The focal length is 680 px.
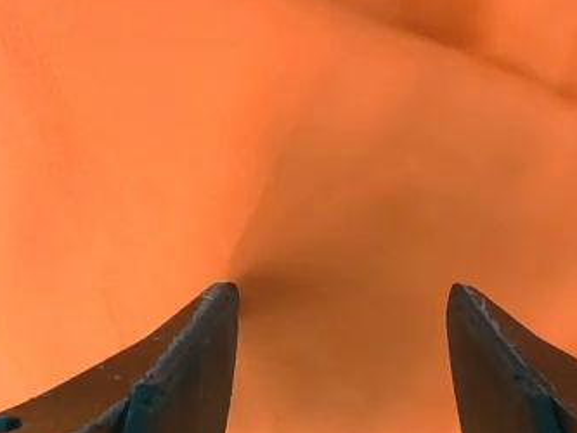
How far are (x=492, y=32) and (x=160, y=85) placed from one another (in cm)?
8.5

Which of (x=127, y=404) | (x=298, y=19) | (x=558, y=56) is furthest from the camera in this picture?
(x=558, y=56)

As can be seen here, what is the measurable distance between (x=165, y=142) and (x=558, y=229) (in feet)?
0.306

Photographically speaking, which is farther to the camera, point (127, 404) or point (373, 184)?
point (373, 184)

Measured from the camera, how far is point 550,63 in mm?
166

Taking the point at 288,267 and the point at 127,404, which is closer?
the point at 127,404

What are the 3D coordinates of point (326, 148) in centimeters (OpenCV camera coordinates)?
(0.8, -1.5, 14.8)

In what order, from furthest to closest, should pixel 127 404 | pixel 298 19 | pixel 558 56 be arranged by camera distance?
pixel 558 56 → pixel 298 19 → pixel 127 404

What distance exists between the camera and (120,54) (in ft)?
0.485

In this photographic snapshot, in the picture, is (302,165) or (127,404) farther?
(302,165)

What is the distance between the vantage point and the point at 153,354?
0.343 ft

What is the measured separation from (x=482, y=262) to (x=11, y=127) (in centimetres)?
11.1

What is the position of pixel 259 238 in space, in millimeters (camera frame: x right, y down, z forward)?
(-6, 5, 152)

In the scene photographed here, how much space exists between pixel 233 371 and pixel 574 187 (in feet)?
0.293

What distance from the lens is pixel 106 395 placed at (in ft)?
0.289

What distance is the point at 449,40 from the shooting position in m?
0.176

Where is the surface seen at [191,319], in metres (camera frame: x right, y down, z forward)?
(-0.017, 0.018, 0.122)

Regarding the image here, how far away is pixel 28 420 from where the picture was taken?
80 millimetres

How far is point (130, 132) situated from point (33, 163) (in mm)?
24

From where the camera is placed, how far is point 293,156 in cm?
14.8

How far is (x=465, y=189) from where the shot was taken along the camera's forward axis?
0.153 m

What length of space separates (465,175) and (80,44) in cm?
8.9

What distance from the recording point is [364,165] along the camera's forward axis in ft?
0.490
